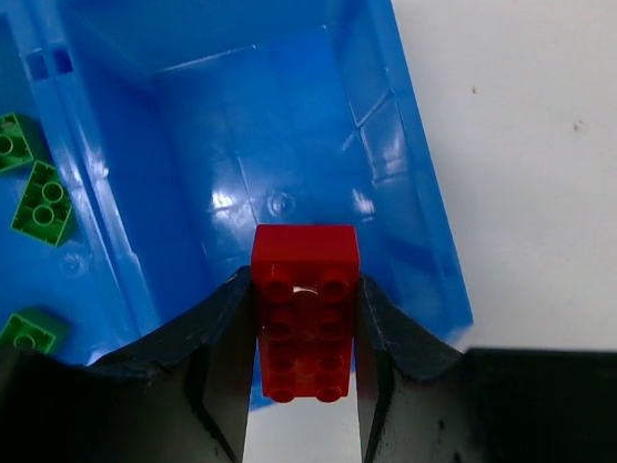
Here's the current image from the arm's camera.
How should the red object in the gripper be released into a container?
Lower it gently before opening the fingers.

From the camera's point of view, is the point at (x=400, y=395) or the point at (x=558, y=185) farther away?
The point at (x=558, y=185)

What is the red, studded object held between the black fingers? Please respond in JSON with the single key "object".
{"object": "toy building brick"}

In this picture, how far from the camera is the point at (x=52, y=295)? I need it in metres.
0.306 m

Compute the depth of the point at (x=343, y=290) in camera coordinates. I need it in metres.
0.134 m

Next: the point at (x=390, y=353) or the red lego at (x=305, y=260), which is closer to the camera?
The point at (x=390, y=353)

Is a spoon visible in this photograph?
No, there is no spoon visible in this photograph.

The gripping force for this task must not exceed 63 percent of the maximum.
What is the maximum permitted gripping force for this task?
63 percent of the maximum

